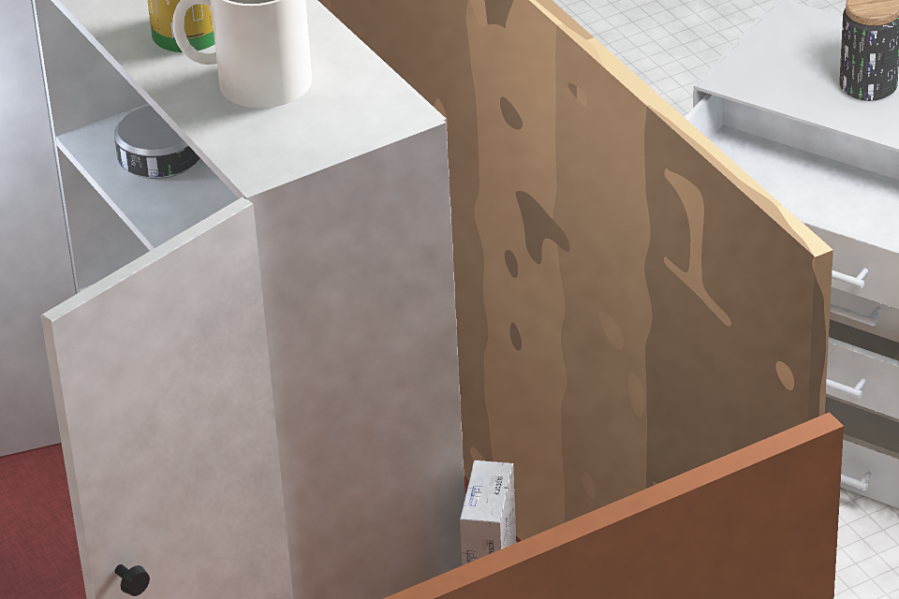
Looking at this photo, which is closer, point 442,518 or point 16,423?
point 442,518

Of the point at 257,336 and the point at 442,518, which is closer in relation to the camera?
the point at 257,336

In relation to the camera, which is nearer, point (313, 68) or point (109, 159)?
point (313, 68)

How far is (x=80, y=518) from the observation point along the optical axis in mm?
2534

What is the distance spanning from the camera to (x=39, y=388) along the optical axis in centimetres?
313.0

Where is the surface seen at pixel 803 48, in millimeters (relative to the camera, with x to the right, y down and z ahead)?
(530, -377, 4412)

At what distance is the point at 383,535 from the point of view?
283.6 cm

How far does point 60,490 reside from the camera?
3126mm

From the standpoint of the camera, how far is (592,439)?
3296 millimetres

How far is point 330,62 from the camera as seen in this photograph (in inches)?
105.33

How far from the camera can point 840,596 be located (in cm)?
425.0

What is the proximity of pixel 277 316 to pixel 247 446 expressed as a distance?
0.421ft

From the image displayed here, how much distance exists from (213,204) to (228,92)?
23.3cm

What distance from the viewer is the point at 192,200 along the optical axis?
2.847m

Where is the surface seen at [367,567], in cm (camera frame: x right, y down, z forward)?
(-7.9, 26.0, 284.8)

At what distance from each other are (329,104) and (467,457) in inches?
43.78

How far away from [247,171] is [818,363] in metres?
0.598
